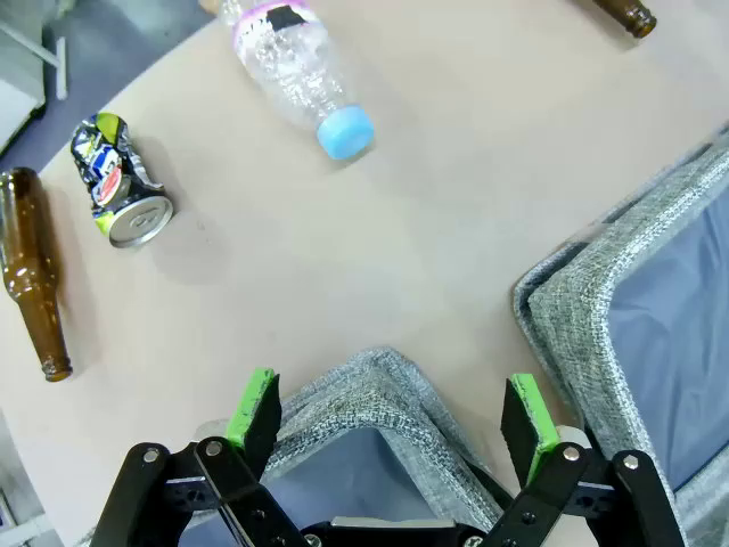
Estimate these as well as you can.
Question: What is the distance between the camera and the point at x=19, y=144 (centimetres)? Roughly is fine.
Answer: 153 cm

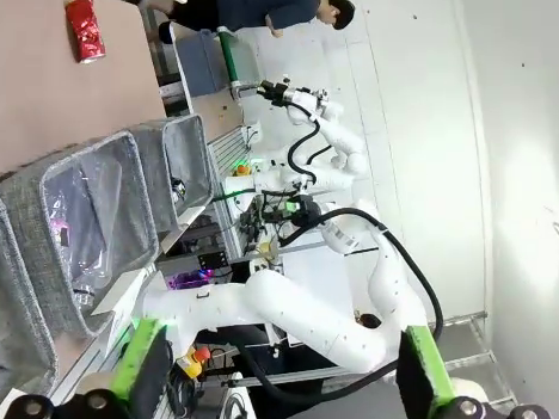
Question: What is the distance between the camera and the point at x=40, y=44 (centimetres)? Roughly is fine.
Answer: 59 cm

